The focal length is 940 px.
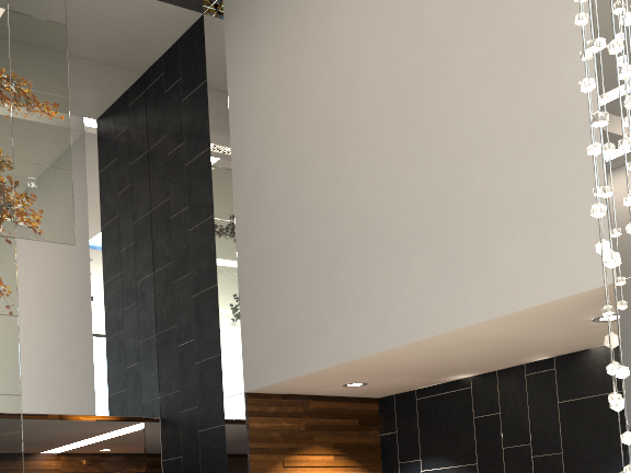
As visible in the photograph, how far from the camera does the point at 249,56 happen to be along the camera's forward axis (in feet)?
24.7

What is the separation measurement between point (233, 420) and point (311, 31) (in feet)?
9.13

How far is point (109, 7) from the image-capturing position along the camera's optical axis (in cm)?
796

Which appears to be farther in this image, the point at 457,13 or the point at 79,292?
the point at 79,292

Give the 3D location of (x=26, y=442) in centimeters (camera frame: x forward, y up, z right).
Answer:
(920, -203, -292)

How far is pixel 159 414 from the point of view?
8022mm

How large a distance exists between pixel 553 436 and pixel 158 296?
144 inches

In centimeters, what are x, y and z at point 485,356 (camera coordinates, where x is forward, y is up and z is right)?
(623, -78, 111)

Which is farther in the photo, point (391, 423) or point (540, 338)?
point (391, 423)

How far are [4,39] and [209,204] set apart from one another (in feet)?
6.25

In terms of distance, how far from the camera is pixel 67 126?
7.28 meters

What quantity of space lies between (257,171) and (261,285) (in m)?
0.85

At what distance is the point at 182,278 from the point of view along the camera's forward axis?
7.98 metres

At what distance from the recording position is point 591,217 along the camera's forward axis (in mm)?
4781

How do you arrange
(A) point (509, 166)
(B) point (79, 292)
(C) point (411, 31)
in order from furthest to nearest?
(B) point (79, 292)
(C) point (411, 31)
(A) point (509, 166)

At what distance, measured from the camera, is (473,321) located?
5269mm

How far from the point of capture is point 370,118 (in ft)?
20.5

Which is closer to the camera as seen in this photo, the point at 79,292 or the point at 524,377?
the point at 524,377

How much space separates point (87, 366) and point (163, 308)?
0.86 meters

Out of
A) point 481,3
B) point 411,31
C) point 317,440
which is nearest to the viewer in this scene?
point 481,3

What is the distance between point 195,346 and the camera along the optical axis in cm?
767

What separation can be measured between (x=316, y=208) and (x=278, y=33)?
4.64 ft

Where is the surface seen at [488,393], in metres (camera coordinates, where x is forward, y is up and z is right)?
(6.81, -1.12, 1.24)
